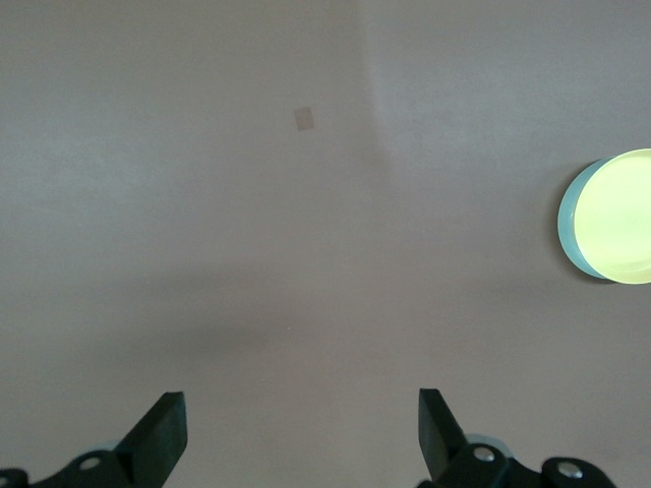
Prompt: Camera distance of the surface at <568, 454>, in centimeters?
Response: 62.5

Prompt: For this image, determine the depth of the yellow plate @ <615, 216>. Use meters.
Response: 0.548

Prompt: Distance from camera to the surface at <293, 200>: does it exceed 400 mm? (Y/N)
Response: Y

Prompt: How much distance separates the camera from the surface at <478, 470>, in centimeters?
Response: 9.7

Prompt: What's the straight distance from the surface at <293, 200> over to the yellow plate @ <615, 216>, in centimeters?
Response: 45.4

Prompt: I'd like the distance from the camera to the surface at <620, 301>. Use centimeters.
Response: 58.9

